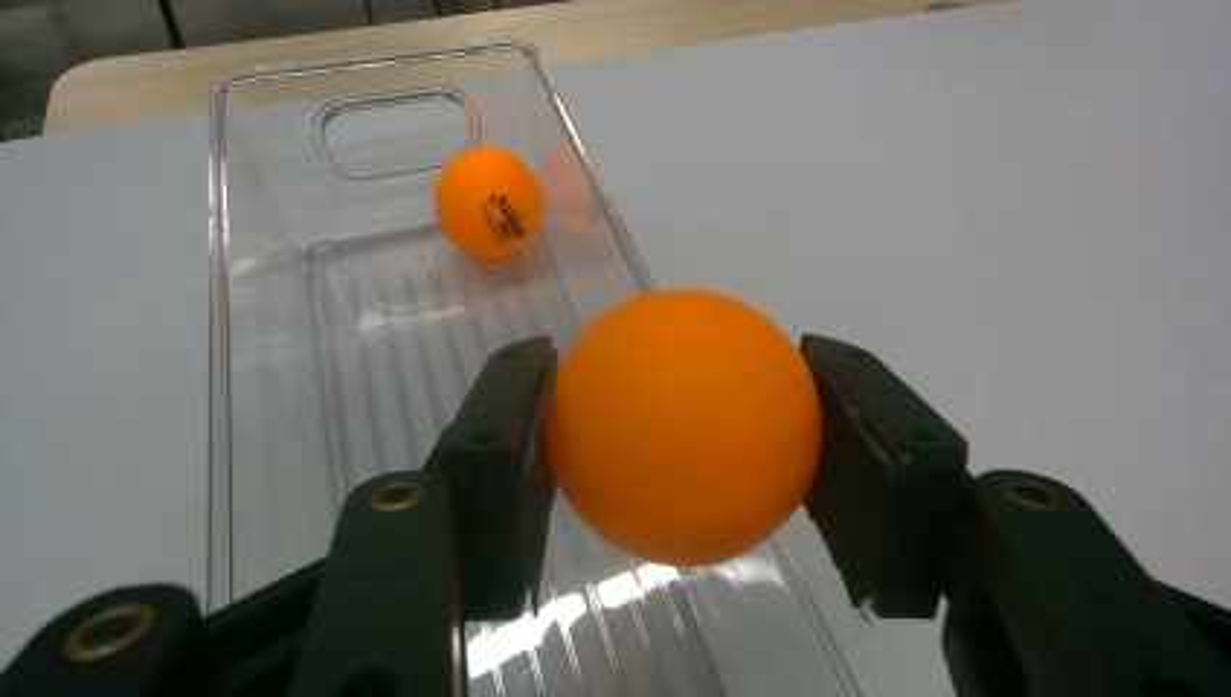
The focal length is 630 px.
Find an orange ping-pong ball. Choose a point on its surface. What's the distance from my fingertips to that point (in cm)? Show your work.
Where the fingertips would meet: pixel (673, 385), depth ≈ 11.2 cm
Orange ping-pong ball: pixel (489, 193), depth ≈ 21.7 cm
Forward = object depth − fingertip depth = 21.7 − 11.2 = 10.5 cm
Right of the fingertips ≈ -5.3 cm
Down from the fingertips ≈ -6.0 cm
Straight-line distance = √(forward² + right² + down²) = √(10.5² + (-5.3)² + (-6.0)²) = 13.2 cm
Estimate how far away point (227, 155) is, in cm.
17.6
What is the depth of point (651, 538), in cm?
8.3
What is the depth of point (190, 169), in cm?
26.8
